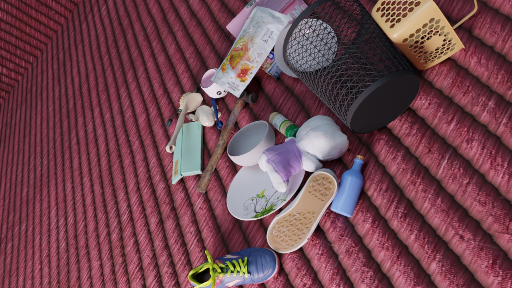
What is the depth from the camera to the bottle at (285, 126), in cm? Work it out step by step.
Edges: (269, 114), (296, 136)
Actual size parallel to the image plane ≈ 9.0 cm
Size in pixels = √((296 − 269)² + (136 − 114)²) = 35 px
Focal length ≈ 370 px
Distance = focal length × actual size / size in pixels = 370 × 9.0 / 35 = 95.1 cm
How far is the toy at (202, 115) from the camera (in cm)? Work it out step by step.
Edges: (186, 116), (215, 116)
Actual size parallel to the image plane ≈ 9.2 cm
Size in pixels = 215 − 186 = 29 px
Distance = focal length × actual size / size in pixels = 370 × 9.2 / 29 = 117.4 cm
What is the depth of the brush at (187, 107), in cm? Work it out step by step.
Edges: (199, 93), (166, 151)
Actual size parallel to the image plane ≈ 21.4 cm
Size in pixels = √((199 − 166)² + (151 − 93)²) = 67 px
Distance = focal length × actual size / size in pixels = 370 × 21.4 / 67 = 118.2 cm
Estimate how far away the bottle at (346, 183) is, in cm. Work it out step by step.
Edges: (361, 155), (340, 214)
Actual size parallel to the image plane ≈ 13.3 cm
Size in pixels = √((361 − 340)² + (214 − 155)²) = 63 px
Distance = focal length × actual size / size in pixels = 370 × 13.3 / 63 = 78.1 cm
